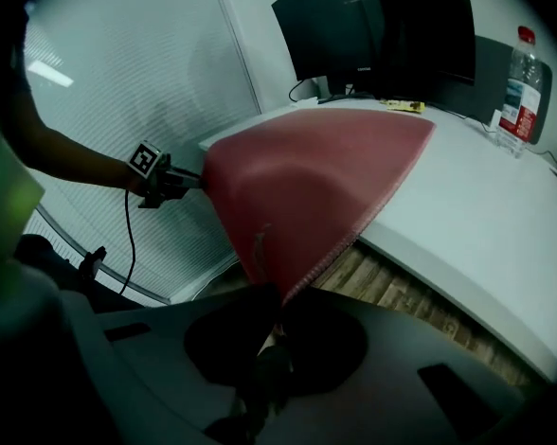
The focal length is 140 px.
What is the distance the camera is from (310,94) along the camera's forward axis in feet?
2.325

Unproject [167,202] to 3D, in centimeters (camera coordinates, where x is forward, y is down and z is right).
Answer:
(57.3, -9.1, -52.3)

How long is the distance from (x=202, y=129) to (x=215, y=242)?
621 mm

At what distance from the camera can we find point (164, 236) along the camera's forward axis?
0.624 metres

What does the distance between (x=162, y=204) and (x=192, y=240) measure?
0.266 metres

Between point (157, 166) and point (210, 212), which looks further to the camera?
point (210, 212)

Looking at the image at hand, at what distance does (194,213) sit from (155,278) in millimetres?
481

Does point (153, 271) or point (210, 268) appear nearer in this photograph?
point (153, 271)

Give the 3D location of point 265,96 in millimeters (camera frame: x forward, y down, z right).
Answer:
(571, -633, -66)

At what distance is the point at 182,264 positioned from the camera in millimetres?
749

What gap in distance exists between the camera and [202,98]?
438mm

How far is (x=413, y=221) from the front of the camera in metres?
0.149

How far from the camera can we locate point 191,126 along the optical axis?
0.473m

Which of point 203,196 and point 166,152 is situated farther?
point 203,196

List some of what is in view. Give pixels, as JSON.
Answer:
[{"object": "thin black cable", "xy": [129, 229]}]

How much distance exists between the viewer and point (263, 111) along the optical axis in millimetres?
605

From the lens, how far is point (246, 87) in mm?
507

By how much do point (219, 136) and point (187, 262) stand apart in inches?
28.24
